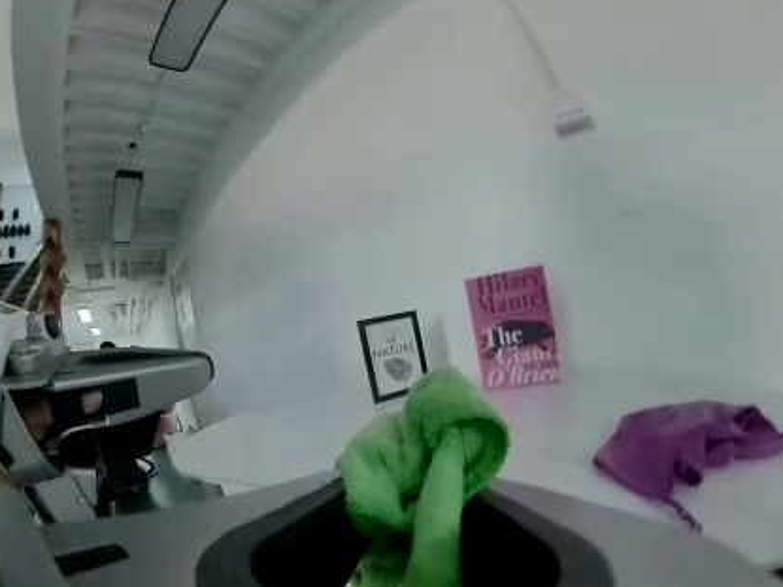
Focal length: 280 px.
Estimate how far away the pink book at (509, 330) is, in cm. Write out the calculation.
Actual span: about 15.1 cm
Edge pixels: (476, 336), (552, 323)
Span in pixels = sqrt((552 - 476)^2 + (336 - 323)^2) = 77 px
Distance = focal length * actual span / span in pixels = 280 * 15.1 / 77 = 54.9 cm
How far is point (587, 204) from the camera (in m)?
0.500
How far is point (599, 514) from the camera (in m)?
0.064
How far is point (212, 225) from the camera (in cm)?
170.2
